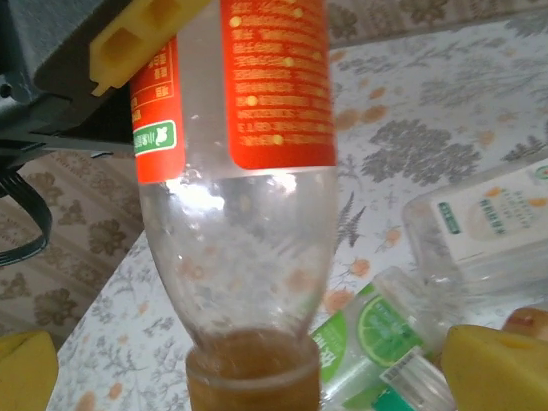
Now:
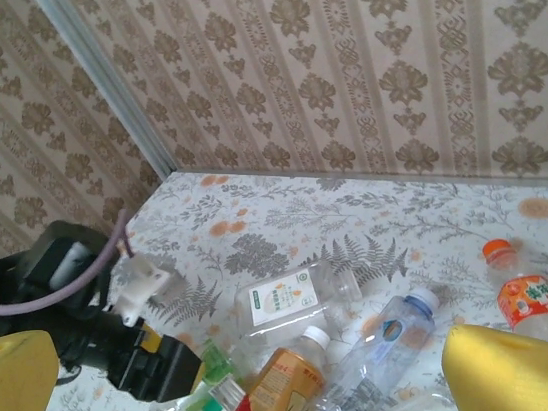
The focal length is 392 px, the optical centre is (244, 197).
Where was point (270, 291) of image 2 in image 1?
[475, 202]
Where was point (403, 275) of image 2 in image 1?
out of view
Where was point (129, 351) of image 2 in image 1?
moved
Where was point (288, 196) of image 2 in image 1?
[455, 58]
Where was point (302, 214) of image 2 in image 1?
[489, 79]
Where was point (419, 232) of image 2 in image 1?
out of view
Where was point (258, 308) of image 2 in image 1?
[456, 233]
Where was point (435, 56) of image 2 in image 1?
out of view
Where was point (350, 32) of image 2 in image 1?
out of view
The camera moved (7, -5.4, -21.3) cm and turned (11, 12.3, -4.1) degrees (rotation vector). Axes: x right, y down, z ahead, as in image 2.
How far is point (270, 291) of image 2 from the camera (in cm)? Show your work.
Match in image 1: (475, 202)
Lens distortion: small
Without the rotation = (475, 202) rotated by (-11, -12.3, 4.1) degrees = (373, 287)
Shift in x = 373 - 270 = 103 px
Pixels from centre = 373 - 244 = 129 px
Depth = (focal length * move right - pixels from centre * move ahead) / shift = (392 * 7 - 129 * (-21.3)) / 103 = (2744 - (-2747.7)) / 103 = 5491.7 / 103 = 53.3 cm
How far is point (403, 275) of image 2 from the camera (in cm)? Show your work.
Match in image 1: out of view, so can't triangulate
Estimated depth: about 51.8 cm
